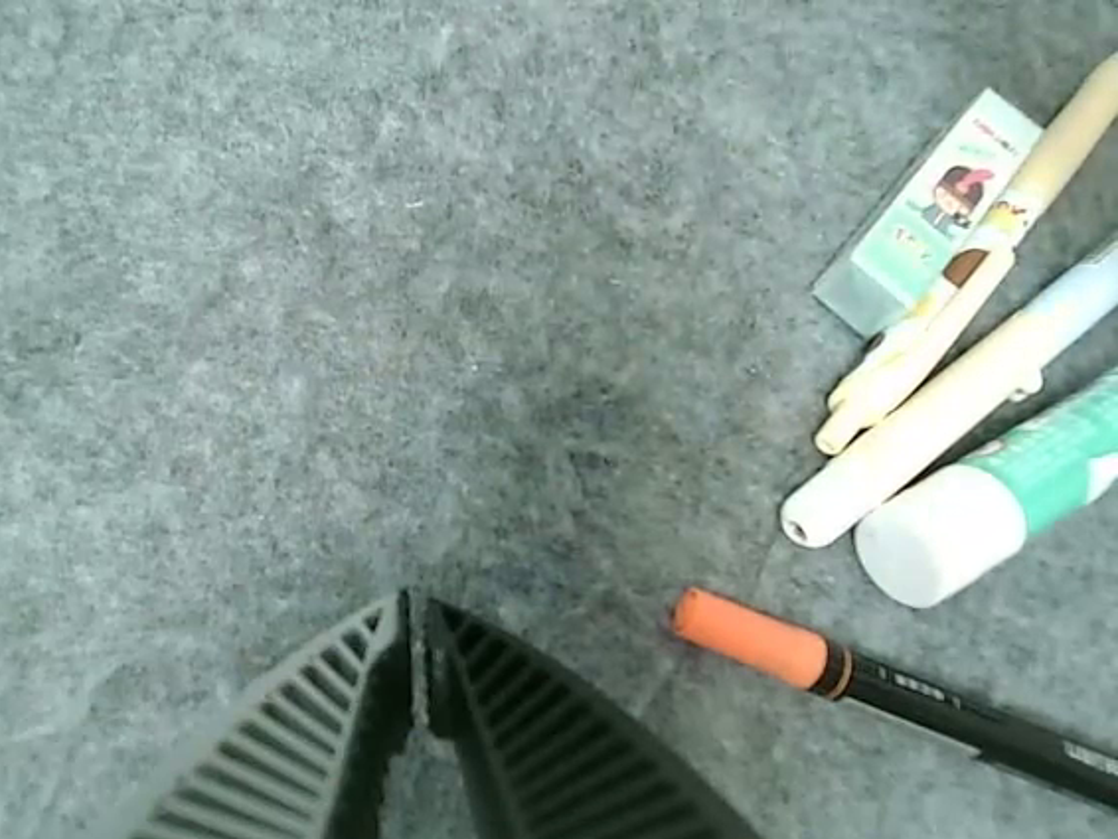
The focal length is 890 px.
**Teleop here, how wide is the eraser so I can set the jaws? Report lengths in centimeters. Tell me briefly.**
Roughly 1.6 cm.

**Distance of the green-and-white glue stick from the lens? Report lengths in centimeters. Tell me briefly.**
Roughly 16.1 cm from the viewpoint.

